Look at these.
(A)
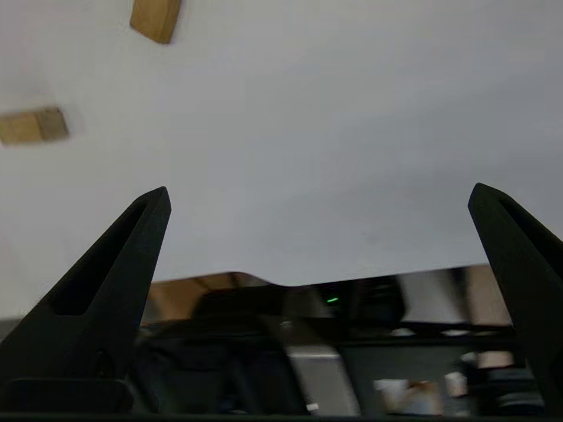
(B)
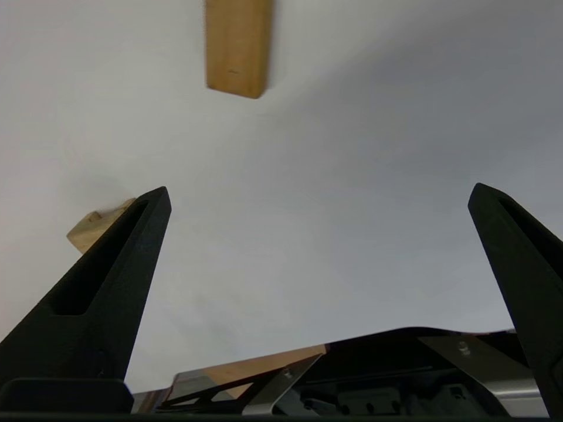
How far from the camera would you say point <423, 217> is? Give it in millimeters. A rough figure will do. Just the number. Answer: 253
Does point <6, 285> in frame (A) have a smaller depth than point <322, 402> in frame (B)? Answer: no
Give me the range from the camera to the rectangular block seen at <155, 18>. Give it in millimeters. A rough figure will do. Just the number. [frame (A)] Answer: 293
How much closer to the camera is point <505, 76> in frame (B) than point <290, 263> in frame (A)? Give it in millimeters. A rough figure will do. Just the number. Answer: 163
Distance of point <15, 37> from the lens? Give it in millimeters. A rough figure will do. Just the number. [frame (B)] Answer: 254
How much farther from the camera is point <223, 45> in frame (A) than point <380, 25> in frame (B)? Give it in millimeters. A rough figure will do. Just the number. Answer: 109
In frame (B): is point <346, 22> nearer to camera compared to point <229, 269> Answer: yes
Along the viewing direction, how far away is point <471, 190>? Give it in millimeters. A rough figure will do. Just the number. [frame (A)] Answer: 284
